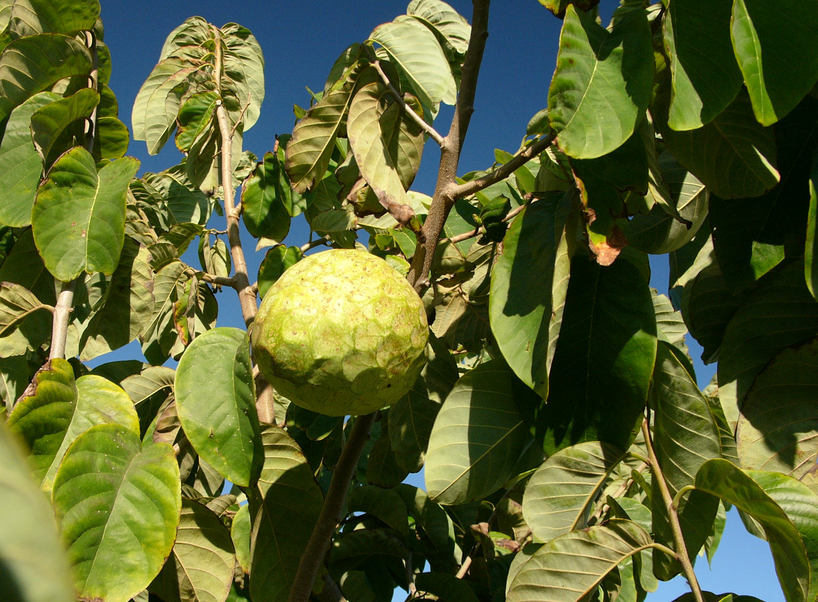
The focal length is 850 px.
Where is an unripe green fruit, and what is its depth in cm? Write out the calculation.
Position in the image: (341, 334)
Edges: (253, 331), (428, 337)
Span in pixels = sqrt((428 - 253)**2 + (337 - 331)**2) = 175 px
Actual span ~ 9.8 cm
Distance from the camera = focal length * actual span / span in pixels = 850 * 9.8 / 175 = 47.6 cm
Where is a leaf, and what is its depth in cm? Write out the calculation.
Position in the image: (680, 454)
Edges: (679, 351), (679, 570)
Span in pixels = 570 - 351 = 219 px
Actual span ~ 12.9 cm
Distance from the camera = focal length * actual span / span in pixels = 850 * 12.9 / 219 = 50.1 cm
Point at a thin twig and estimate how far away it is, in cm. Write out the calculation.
Position in the image: (408, 107)
Edges: (372, 62), (442, 146)
Span in pixels = sqrt((442 - 372)**2 + (146 - 62)**2) = 109 px
Actual span ~ 7.2 cm
Distance from the camera = focal length * actual span / span in pixels = 850 * 7.2 / 109 = 56.1 cm
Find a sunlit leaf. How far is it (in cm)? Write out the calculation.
Position in the image: (474, 436)
Edges: (451, 503), (500, 359)
Span in pixels = sqrt((500 - 451)**2 + (503 - 359)**2) = 152 px
Actual span ~ 9.5 cm
Distance from the camera = focal length * actual span / span in pixels = 850 * 9.5 / 152 = 53.1 cm
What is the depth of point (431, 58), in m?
0.631
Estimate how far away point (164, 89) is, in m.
0.839
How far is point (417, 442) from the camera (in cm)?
60.6
